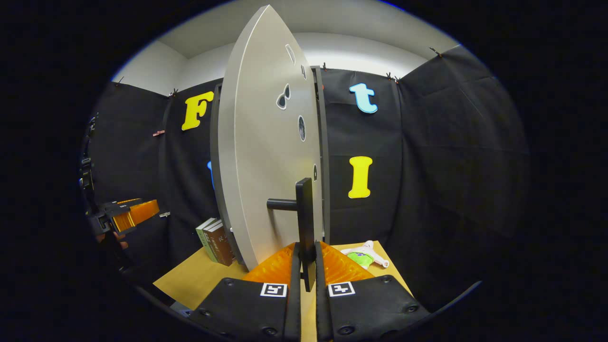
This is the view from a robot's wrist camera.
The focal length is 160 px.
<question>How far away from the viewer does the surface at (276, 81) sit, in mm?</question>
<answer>The depth is 91 mm.</answer>
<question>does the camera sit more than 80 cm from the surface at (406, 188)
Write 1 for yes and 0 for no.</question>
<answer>0</answer>
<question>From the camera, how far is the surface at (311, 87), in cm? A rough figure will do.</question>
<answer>Maybe 16 cm.</answer>
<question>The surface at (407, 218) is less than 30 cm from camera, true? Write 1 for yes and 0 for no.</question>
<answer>0</answer>
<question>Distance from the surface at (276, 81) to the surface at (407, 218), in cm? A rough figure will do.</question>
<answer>My estimate is 49 cm.</answer>
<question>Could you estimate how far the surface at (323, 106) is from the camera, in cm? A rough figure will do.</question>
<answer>Around 18 cm.</answer>
